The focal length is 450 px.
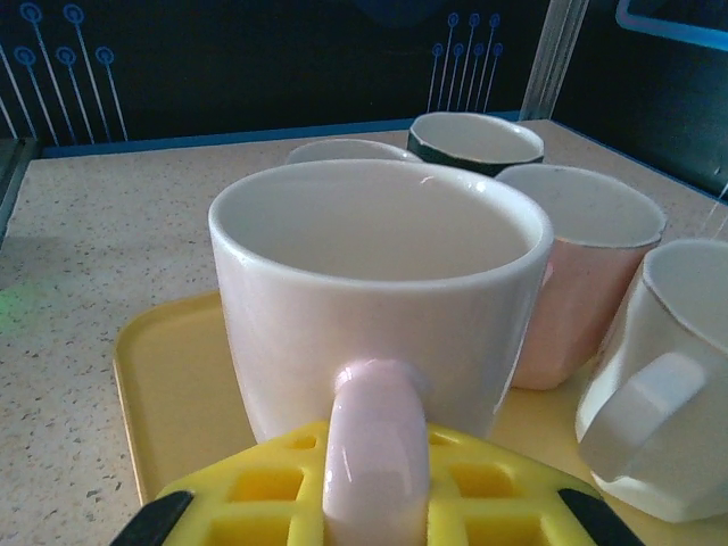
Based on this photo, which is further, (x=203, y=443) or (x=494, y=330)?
(x=203, y=443)

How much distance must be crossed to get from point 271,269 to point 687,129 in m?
0.678

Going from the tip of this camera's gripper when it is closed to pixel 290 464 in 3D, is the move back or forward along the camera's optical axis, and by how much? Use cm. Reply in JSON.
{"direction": "back", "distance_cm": 2.2}

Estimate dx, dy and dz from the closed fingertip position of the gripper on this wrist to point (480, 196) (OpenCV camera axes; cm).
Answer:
(3.1, -5.7, 3.2)

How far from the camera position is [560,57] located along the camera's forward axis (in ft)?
2.311

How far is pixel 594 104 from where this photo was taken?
681 millimetres

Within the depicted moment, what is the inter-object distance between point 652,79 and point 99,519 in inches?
29.34

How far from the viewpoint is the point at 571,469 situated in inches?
8.81

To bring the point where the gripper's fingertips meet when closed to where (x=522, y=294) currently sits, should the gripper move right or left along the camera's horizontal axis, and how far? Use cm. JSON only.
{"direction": "right", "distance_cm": 3.0}

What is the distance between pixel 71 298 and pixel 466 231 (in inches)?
11.18

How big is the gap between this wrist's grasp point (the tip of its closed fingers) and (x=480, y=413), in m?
0.026

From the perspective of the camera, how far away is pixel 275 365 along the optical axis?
90mm

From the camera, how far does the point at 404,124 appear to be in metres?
0.665

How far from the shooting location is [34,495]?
0.642 feet

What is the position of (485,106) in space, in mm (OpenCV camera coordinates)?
(198, -283, 733)

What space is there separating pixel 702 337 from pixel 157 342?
10.43 inches

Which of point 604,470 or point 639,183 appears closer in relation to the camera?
point 604,470

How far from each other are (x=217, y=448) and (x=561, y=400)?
0.190 meters

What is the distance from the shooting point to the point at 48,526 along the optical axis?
186 mm

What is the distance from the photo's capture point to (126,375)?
0.242 m

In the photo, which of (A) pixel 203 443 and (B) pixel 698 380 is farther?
(A) pixel 203 443

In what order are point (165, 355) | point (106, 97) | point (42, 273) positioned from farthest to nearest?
1. point (106, 97)
2. point (42, 273)
3. point (165, 355)

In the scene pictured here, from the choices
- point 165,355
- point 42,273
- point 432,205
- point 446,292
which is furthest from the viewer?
point 42,273

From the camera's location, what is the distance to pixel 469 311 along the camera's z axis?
8.0 cm

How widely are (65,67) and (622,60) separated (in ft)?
2.331

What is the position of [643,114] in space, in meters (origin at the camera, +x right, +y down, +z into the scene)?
(0.387, -0.228, 0.615)

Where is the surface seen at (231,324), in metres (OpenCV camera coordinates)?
(-0.030, 0.011, 0.099)
